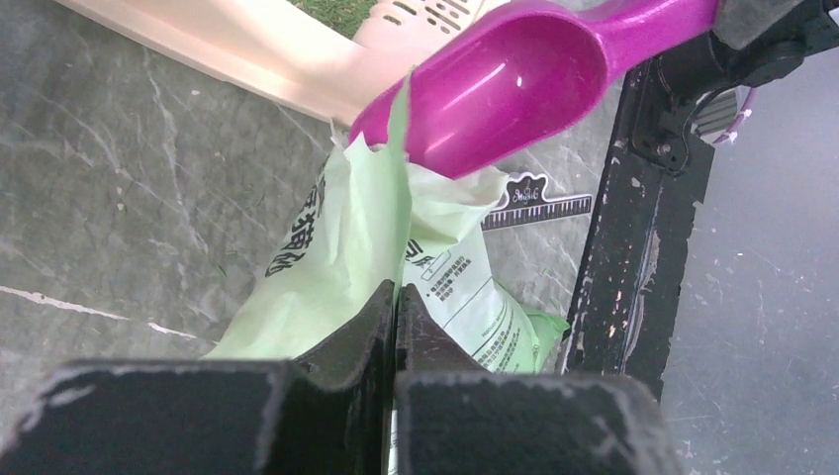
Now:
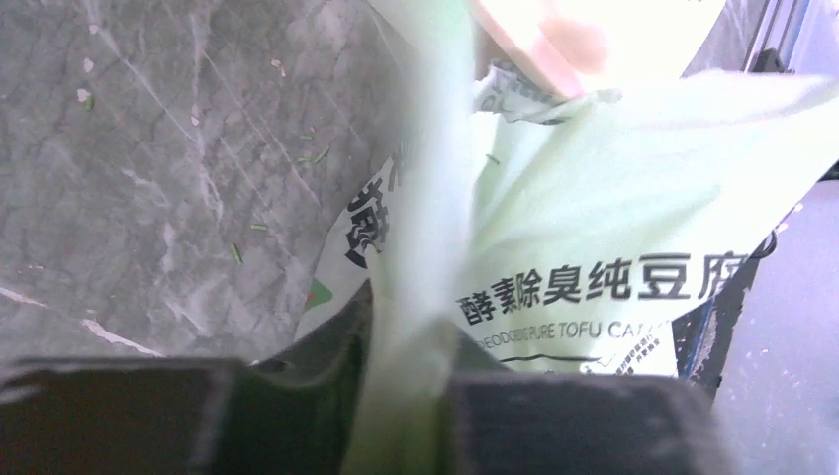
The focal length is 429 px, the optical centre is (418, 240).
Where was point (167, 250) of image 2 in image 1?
[182, 278]
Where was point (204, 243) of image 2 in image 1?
[201, 269]
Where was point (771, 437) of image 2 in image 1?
[771, 333]
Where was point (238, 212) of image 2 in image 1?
[217, 247]
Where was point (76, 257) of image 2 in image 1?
[137, 291]
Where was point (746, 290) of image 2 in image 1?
[697, 204]
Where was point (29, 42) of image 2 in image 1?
[91, 188]
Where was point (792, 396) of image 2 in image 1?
[794, 291]
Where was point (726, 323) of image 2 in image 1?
[676, 237]
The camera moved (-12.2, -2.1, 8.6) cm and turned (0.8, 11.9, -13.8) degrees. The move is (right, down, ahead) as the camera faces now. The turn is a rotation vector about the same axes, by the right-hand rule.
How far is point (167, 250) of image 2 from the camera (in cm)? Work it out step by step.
Match in image 1: (182, 278)
Lens distortion: small
Corrected for the turn = (182, 278) rotated by (-0.8, -11.9, 13.8) degrees = (46, 212)
Parallax in x = 46 - 167 = -121 px
Pixels from centre = 46 - 418 = -372 px
Depth = (focal length × move right - pixels from centre × move ahead) / parallax = (429 × (-12.2) - (-372) × 8.6) / (-121) = (-5233.8 - (-3199.2)) / (-121) = -2034.6 / (-121) = 16.8 cm
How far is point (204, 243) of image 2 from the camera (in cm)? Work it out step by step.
Match in image 1: (201, 269)
Lens distortion: small
Corrected for the turn = (201, 269) rotated by (-0.8, -11.9, 13.8) degrees = (73, 208)
Parallax in x = 73 - 204 = -131 px
Pixels from centre = 73 - 418 = -345 px
Depth = (focal length × move right - pixels from centre × move ahead) / parallax = (429 × (-12.2) - (-345) × 8.6) / (-131) = (-5233.8 - (-2967)) / (-131) = -2266.8 / (-131) = 17.3 cm
